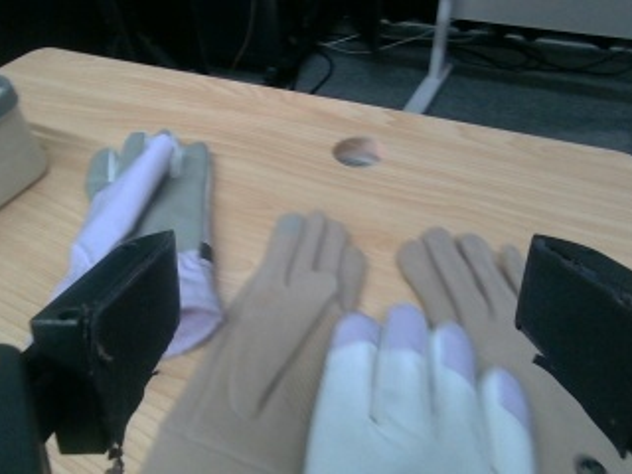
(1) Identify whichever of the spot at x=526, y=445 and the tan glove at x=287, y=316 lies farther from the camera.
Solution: tan glove at x=287, y=316
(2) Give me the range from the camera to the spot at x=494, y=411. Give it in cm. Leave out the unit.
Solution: 22.0
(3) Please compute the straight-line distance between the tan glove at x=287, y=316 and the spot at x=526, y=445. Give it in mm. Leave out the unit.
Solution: 145
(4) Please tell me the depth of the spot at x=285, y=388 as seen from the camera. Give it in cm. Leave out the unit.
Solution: 25.1
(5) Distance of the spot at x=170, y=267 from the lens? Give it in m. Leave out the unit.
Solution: 0.088
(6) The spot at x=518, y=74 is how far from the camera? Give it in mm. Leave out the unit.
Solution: 1704
